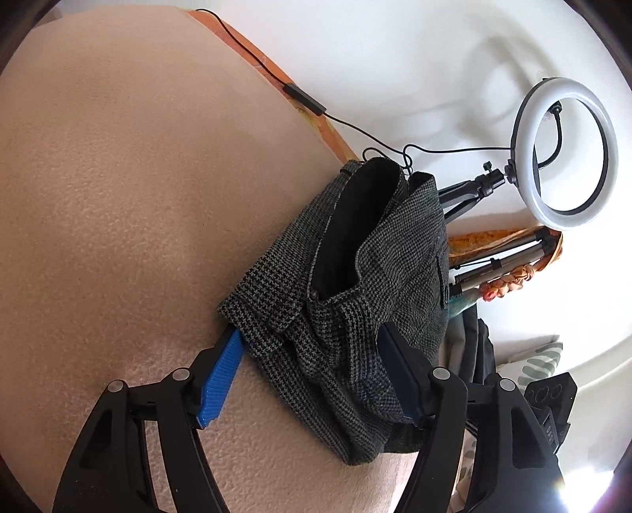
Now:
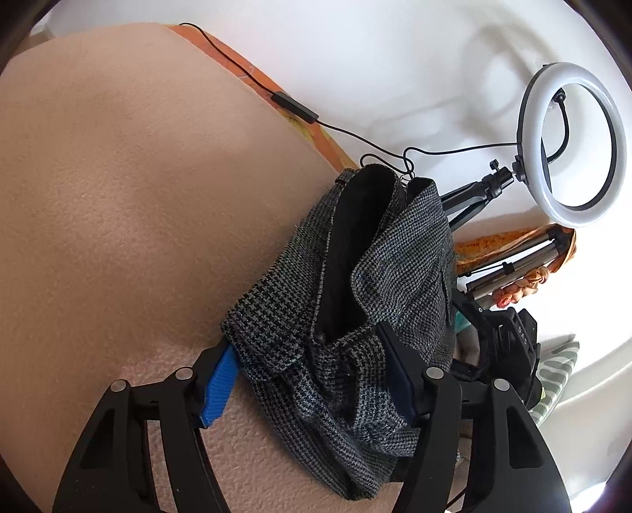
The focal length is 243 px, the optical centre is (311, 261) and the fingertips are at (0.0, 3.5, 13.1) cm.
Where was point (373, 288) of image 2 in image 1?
[377, 263]
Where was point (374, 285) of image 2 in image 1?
[378, 260]
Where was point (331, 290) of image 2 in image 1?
[325, 265]
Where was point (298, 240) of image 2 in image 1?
[297, 224]
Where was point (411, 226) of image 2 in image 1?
[412, 213]
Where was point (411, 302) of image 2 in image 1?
[409, 279]
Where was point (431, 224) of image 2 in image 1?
[429, 214]
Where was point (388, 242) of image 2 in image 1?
[391, 226]
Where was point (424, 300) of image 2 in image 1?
[421, 279]
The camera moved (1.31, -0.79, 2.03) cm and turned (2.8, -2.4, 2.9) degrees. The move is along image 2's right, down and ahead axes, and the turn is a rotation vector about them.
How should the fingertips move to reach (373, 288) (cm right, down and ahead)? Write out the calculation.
In image 1: (377, 263)
Lens distortion: too large to triangulate
Estimated depth ≈ 13.4 cm
Right of the camera = (x − centre x) × depth / focal length = (373 − 311) × 13.4 / 243 = 3.4 cm
Down from the camera = (y − centre y) × depth / focal length = (288 − 261) × 13.4 / 243 = 1.5 cm
Offset = (right, down, depth) − fingertips = (3.4, 1.5, 13.4) − (0.0, 3.5, 13.1) = (3.4, -2.0, 0.3) cm
Would the fingertips close on that exact spot? no
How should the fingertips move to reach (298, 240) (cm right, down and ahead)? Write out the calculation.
In image 1: (297, 224)
Lens distortion: small
With the camera's turn undone = (297, 224) rotated by (-2.8, 2.4, -2.9) degrees = (306, 237)
Disparity in x = 306 − 298 = 8 px, too small to triangulate
Estimated depth ≈ 14.9 cm
Right of the camera = (x − centre x) × depth / focal length = (298 − 311) × 14.9 / 243 = -0.8 cm
Down from the camera = (y − centre y) × depth / focal length = (240 − 261) × 14.9 / 243 = -1.3 cm
Offset = (right, down, depth) − fingertips = (-0.8, -1.3, 14.9) − (0.0, 3.5, 13.1) = (-0.8, -4.8, 1.8) cm
Would the fingertips close on that exact spot? no
